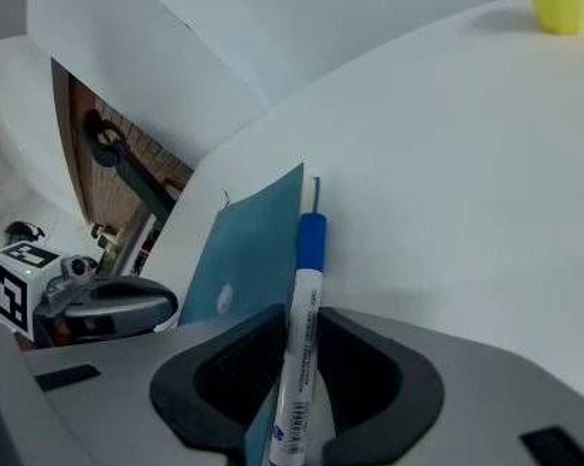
(1) Say which is nearer to the lens: the blue marker near (x=296, y=363) or pixel (x=499, y=203). Tell me briefly.
Solution: Closer: pixel (x=499, y=203)
(2) Say which is nearer to the lens: pixel (x=428, y=131) or pixel (x=194, y=189). Tell me briefly.
Solution: Closer: pixel (x=428, y=131)
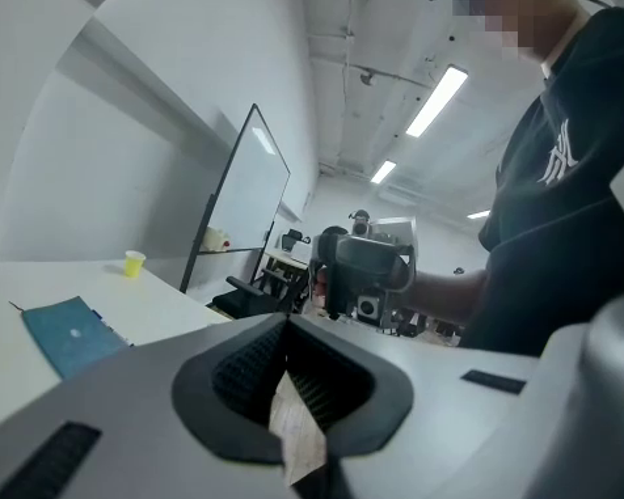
(3) Say which is nearer to the lens: pixel (x=222, y=194) or pixel (x=400, y=79). Tell me briefly.
Solution: Closer: pixel (x=222, y=194)
(4) Say which is nearer to the lens: pixel (x=138, y=64) or pixel (x=331, y=131). Tell me briefly.
Solution: Closer: pixel (x=138, y=64)
